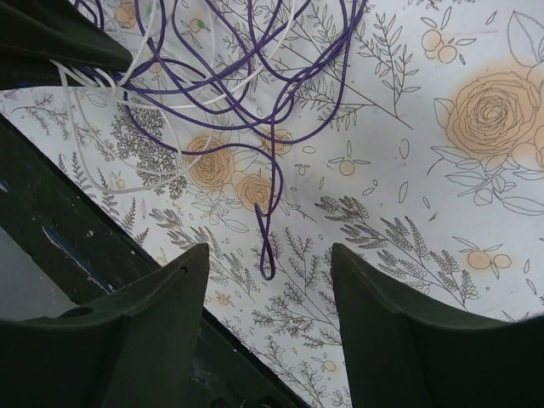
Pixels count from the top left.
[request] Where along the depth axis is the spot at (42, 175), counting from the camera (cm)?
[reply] 32.1
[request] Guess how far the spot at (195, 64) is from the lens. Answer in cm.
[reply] 22.0
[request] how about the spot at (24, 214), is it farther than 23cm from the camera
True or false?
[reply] true
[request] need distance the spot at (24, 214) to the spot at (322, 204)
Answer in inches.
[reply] 12.8
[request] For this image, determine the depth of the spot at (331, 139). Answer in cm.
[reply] 19.8
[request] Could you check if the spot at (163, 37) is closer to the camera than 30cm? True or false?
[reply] true
